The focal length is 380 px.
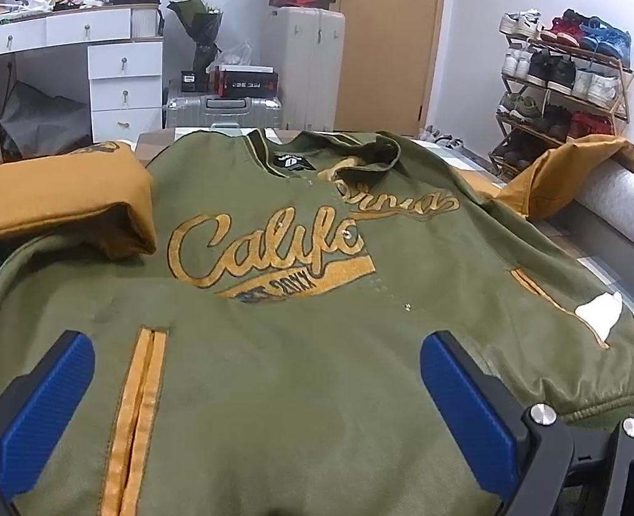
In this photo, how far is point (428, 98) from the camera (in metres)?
2.385

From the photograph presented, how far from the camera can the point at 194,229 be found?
32.8 cm

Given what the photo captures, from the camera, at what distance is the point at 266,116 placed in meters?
1.422

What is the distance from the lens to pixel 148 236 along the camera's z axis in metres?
0.235

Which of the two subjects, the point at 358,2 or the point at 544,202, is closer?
the point at 544,202

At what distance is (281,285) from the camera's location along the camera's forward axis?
281 millimetres

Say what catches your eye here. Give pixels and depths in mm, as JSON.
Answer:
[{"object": "shoe rack", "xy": [567, 83], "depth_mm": 1222}, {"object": "yellow pocket slit", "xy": [131, 444], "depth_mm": 130}, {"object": "olive green varsity jacket", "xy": [293, 363], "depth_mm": 190}]

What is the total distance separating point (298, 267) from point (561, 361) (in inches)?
8.26

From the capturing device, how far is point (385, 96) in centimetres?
227.1

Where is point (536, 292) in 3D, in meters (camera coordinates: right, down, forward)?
(0.197, 0.033, 0.304)

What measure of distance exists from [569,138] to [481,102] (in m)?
0.828

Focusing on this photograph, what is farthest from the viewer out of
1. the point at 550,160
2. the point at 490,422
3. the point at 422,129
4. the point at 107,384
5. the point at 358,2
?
the point at 422,129

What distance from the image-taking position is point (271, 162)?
21.39 inches

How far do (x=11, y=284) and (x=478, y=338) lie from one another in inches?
10.78

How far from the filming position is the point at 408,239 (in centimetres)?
37.3

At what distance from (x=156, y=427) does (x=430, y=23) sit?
8.623 ft

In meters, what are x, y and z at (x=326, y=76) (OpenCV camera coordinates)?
(0.061, -0.811, 1.608)

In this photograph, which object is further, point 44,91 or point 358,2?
point 358,2
